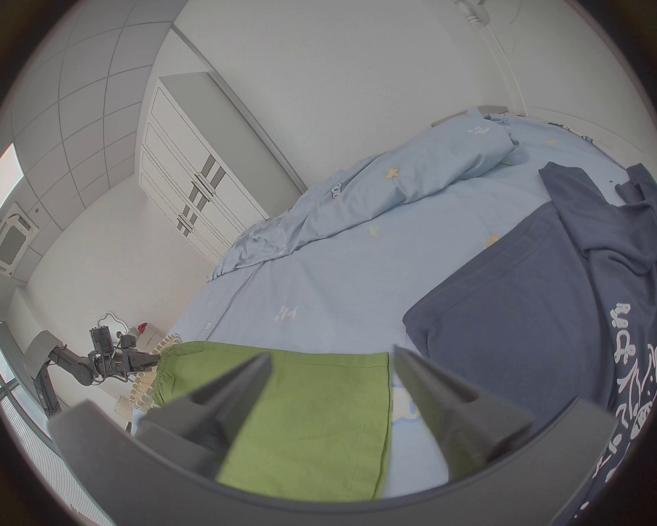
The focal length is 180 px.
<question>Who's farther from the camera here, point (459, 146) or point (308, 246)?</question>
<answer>Point (308, 246)</answer>
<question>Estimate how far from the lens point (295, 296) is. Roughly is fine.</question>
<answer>33 cm</answer>
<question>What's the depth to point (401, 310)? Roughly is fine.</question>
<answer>18 cm</answer>
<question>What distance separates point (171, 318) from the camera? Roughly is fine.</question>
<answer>202 cm</answer>
